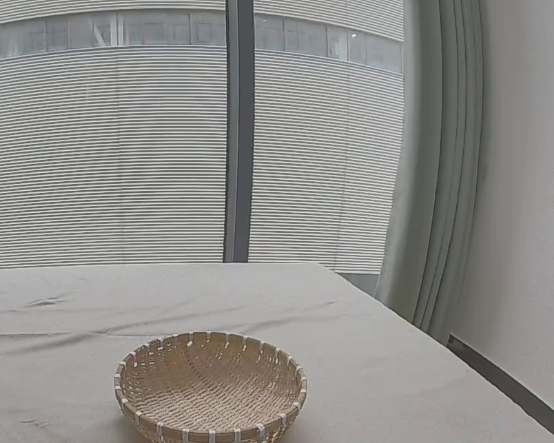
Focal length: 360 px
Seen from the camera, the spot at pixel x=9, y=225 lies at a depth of 123.2 cm.
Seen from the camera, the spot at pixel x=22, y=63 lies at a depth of 122.1 cm.
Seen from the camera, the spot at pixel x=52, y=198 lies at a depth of 130.0 cm.
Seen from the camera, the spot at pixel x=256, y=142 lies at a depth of 148.4 cm.
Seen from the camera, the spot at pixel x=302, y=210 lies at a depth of 157.5 cm.
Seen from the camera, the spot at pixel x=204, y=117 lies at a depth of 151.9 cm.
